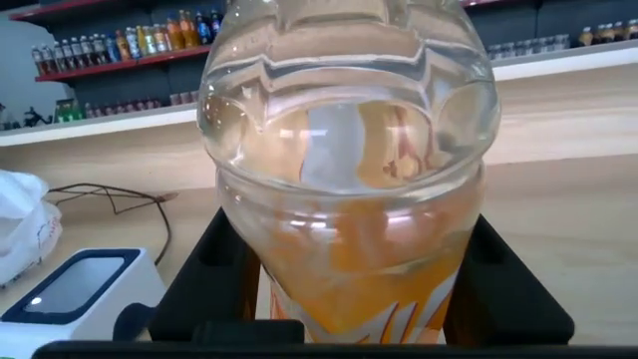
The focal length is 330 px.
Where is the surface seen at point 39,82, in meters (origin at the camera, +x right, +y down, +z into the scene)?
(-1.811, -0.619, 2.109)

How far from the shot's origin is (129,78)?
7.192 ft

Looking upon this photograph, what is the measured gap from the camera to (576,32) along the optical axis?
5.933ft

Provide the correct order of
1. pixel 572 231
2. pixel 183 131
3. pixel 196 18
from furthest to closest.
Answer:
pixel 196 18 > pixel 183 131 > pixel 572 231

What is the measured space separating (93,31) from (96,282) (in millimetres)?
2546

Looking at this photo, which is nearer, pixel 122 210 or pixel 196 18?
pixel 122 210

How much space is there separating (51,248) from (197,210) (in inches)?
8.68

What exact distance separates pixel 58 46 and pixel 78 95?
0.344 m

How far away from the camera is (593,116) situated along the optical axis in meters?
0.489

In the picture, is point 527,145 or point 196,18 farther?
point 196,18

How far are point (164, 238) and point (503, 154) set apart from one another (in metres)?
0.561

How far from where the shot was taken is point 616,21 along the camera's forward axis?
1763 mm

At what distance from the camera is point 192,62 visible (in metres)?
2.112

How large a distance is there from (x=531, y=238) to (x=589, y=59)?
0.758ft

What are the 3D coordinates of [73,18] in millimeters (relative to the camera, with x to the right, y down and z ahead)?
(-1637, -1063, 2170)

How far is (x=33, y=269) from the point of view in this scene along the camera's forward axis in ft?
1.562

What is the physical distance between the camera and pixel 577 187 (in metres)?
0.463

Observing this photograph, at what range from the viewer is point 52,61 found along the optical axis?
2.068m

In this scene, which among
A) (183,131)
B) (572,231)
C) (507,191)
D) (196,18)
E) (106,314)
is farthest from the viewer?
(196,18)

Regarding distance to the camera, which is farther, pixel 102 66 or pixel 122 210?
pixel 102 66

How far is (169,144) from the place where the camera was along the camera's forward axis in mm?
665

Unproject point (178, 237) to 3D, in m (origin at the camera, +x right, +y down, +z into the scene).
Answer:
(-0.217, 0.094, 0.509)

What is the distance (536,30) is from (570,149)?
1760 mm
